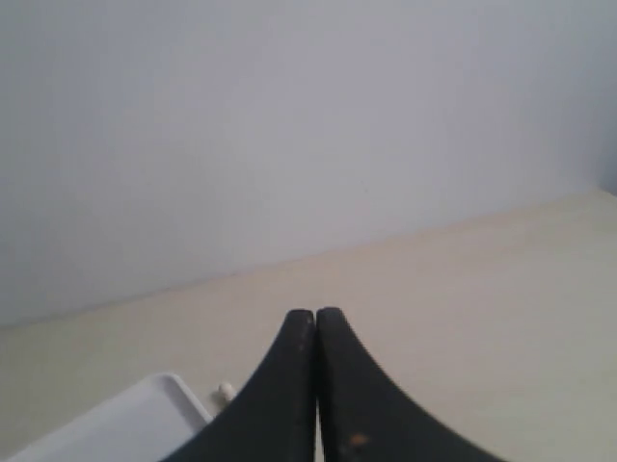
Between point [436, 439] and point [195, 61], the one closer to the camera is point [436, 439].
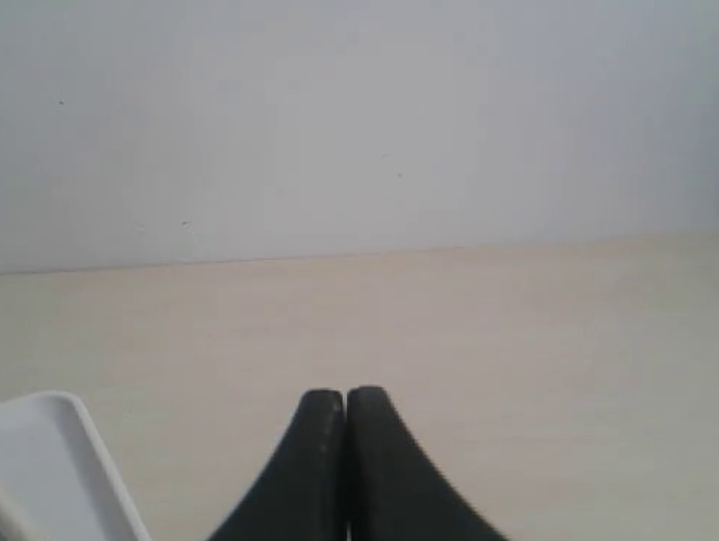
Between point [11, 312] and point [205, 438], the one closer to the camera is point [205, 438].
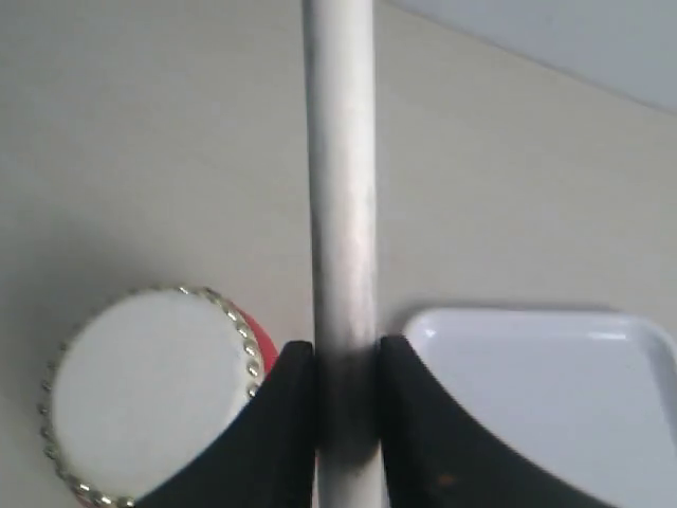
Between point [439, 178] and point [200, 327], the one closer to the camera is point [200, 327].
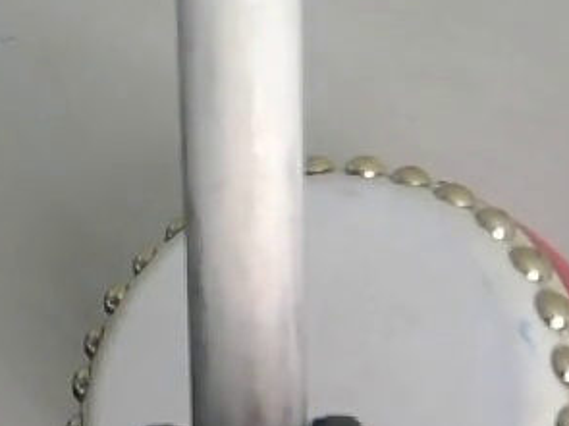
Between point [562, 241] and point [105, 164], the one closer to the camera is point [562, 241].
